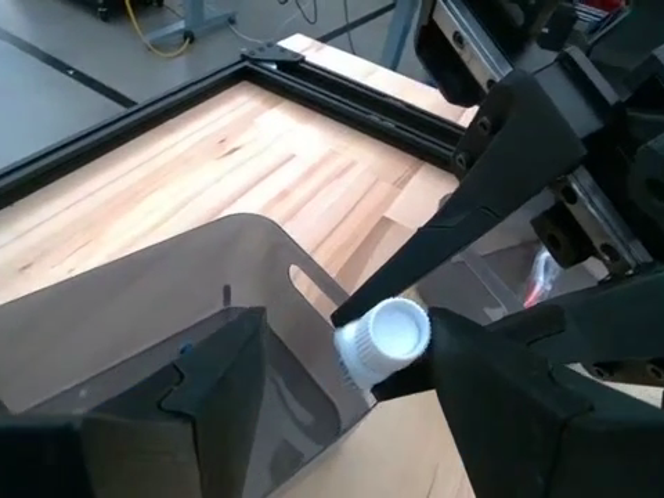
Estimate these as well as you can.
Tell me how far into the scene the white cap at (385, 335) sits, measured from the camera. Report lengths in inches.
approximately 4.3 inches
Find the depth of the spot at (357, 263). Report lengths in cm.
approximately 37.7 centimeters
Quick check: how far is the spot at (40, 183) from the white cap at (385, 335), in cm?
approximately 36.9 centimeters
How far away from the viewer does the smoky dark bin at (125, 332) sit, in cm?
approximately 26.2 centimeters
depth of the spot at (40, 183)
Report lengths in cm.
approximately 36.2 centimeters
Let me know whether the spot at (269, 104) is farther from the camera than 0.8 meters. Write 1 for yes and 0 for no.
0
